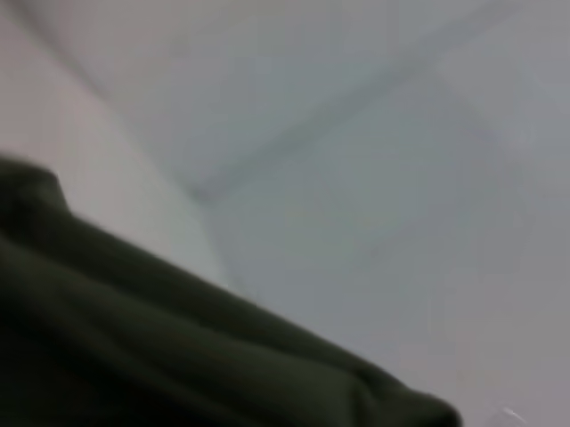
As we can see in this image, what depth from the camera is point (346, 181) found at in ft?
3.188

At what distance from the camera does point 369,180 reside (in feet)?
3.145

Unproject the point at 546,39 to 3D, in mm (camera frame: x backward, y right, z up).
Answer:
(-956, 465, 311)

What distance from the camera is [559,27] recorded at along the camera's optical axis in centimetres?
95.6

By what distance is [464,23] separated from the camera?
3.224ft

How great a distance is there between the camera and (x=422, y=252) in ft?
2.889

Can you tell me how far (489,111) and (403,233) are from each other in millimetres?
261

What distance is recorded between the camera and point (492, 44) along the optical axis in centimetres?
97.8

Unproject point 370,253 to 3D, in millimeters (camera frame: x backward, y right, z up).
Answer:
(-906, 151, -61)

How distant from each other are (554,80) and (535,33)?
0.338ft

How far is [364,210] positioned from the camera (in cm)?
93.9

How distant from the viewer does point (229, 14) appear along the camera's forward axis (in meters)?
0.904

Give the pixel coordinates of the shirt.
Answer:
(159, 355)
